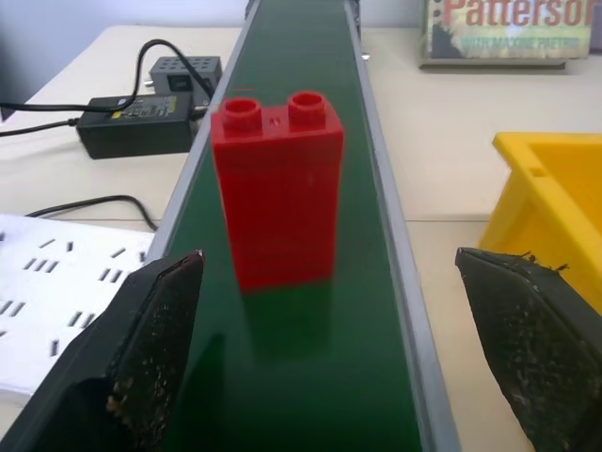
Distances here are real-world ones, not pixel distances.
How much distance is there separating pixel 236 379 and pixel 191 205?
82 mm

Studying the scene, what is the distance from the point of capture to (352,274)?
130mm

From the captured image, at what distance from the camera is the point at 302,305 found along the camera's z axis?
0.391 feet

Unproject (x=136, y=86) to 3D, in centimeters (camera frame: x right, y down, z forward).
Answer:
(-13.8, -12.0, 31.0)

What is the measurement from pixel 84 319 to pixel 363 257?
0.130 meters

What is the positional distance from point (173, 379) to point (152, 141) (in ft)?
0.885

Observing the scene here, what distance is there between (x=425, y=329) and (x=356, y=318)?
0.069ft

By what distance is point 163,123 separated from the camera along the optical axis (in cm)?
29.5

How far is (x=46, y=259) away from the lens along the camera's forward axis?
0.196 m

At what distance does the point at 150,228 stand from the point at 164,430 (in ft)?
0.642

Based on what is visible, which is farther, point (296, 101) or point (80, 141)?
point (80, 141)

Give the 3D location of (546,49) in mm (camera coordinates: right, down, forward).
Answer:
(269, -195, 400)

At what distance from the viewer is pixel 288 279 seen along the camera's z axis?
12.1cm

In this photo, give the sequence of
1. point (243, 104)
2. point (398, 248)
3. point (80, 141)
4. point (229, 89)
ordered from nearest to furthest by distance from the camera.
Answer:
point (243, 104) → point (398, 248) → point (229, 89) → point (80, 141)

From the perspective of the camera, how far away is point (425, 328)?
113 mm

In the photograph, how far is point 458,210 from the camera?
251 mm

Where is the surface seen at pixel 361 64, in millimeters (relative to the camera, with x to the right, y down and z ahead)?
(43, -115, 260)

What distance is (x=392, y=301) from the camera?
12.2 cm

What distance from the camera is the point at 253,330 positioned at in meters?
0.114

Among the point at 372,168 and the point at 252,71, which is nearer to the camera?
the point at 372,168

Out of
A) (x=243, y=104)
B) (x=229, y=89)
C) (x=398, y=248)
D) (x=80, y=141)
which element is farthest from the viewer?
(x=80, y=141)

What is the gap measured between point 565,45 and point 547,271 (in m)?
0.453
